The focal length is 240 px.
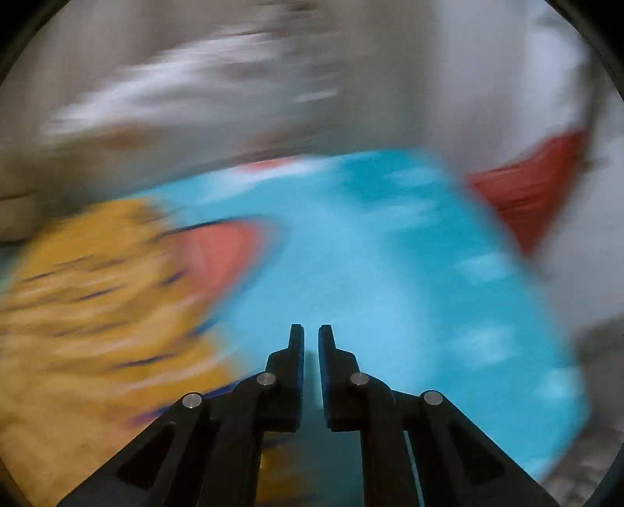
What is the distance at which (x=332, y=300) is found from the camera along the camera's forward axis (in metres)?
0.19

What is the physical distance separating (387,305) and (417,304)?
2.8 cm

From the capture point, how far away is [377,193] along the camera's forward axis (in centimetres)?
28.2

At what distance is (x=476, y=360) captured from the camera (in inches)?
5.93

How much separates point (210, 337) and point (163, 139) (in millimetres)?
284

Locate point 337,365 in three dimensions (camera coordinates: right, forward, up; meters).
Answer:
(0.012, 0.087, -0.038)

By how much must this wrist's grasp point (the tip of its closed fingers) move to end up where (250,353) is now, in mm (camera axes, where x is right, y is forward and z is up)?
(-43, 35, -27)

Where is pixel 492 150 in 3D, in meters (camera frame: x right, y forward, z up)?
(0.549, 0.489, 0.349)

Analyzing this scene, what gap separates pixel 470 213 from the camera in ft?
0.87

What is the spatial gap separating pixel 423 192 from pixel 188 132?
33.6cm

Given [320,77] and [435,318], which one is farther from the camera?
[320,77]

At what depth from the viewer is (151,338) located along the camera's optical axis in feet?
0.55

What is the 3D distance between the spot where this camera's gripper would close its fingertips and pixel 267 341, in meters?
0.05

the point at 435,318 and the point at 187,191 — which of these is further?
the point at 187,191

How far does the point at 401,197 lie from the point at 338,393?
266mm

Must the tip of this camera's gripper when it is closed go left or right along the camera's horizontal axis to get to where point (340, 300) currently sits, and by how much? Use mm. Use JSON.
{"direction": "right", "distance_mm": 25}

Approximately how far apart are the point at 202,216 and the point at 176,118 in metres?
0.15

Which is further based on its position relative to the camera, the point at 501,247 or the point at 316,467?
the point at 501,247

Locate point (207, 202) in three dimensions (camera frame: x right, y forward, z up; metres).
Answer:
(-0.129, 0.279, 0.083)

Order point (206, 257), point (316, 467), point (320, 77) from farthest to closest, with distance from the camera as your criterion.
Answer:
point (320, 77), point (206, 257), point (316, 467)

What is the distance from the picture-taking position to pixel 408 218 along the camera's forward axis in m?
0.25

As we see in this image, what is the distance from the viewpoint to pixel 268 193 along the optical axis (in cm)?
27.9

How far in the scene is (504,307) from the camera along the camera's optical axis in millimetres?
180

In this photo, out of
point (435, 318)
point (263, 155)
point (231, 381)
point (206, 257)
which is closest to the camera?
point (231, 381)

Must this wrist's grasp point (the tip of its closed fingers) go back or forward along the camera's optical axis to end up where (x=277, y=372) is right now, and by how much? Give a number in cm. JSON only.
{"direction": "back", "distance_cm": 4.8}

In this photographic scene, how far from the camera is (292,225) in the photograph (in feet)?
0.80

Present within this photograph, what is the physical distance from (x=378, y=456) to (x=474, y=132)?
699 millimetres
